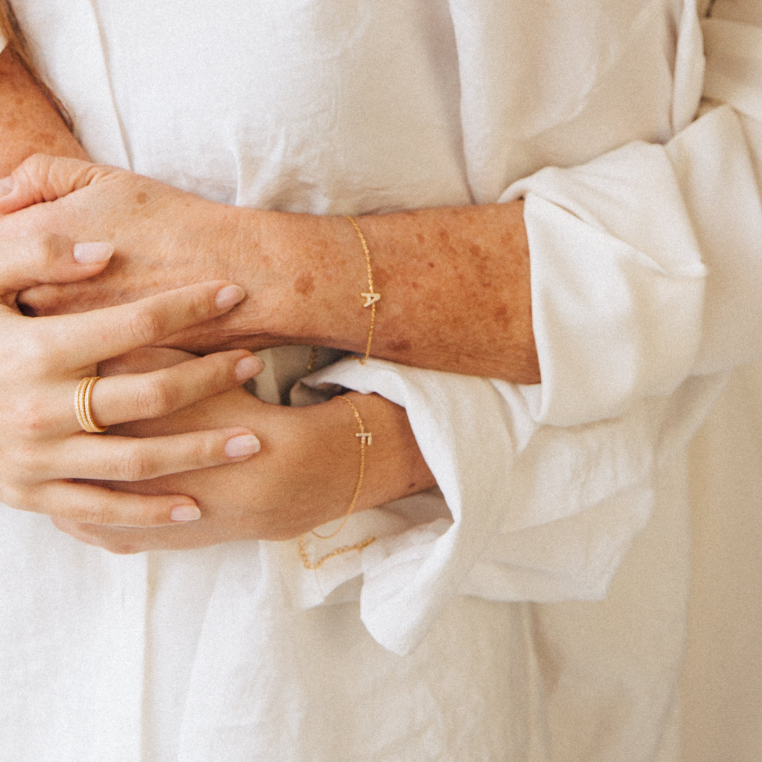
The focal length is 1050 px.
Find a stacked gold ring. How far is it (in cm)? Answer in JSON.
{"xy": [85, 405], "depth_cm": 37.1}
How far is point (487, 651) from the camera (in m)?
0.462
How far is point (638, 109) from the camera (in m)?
0.428
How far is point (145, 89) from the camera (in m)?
0.389
